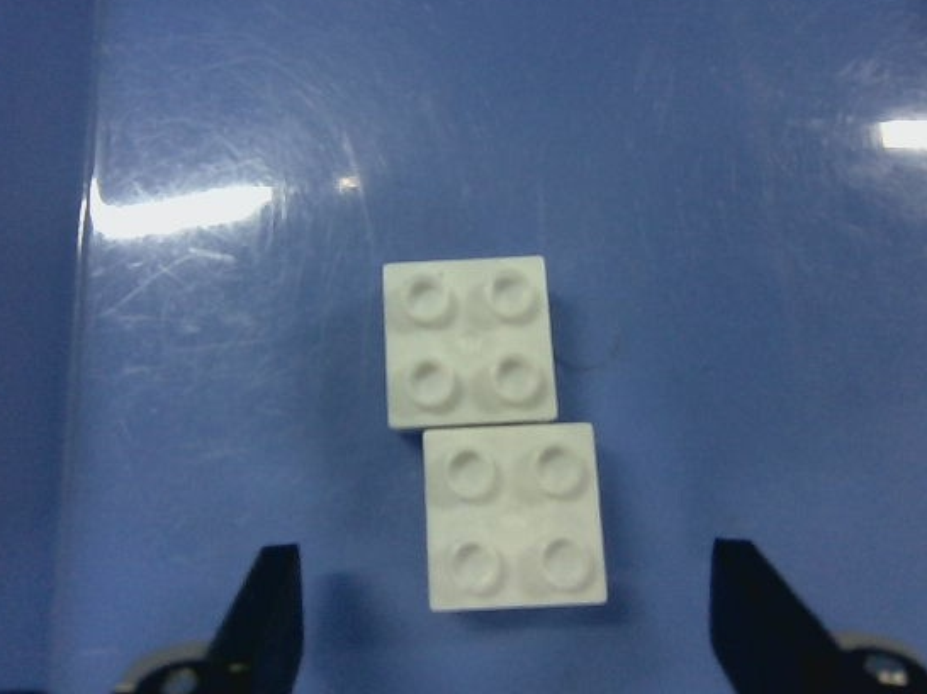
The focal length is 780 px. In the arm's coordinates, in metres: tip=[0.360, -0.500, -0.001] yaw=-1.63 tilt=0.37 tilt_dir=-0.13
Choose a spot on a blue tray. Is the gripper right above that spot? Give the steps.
Blue tray: at (206, 104)
Going straight down, the gripper lands at: (505, 576)
Error right in the image ≈ -0.065 m
Error up in the image ≈ 0.104 m
Image right, in the arm's axes = (cos(yaw), sin(yaw)) = (cos(-1.63), sin(-1.63)) = (-0.059, -0.998)
Image up, in the arm's axes = (-sin(yaw), cos(yaw)) = (0.998, -0.059)
Move = error right × image right + error up × image up = -0.065 × (-0.059, -0.998) + 0.104 × (0.998, -0.059) = (0.108, 0.059) m
Target = tip + move = (0.360, -0.500) + (0.108, 0.059) = (0.468, -0.441) m
Length of the move = √(0.108² + 0.059²) = 0.123 m
Lined up (within 0.02 m)? 0.123 ≥ 0.02, so no
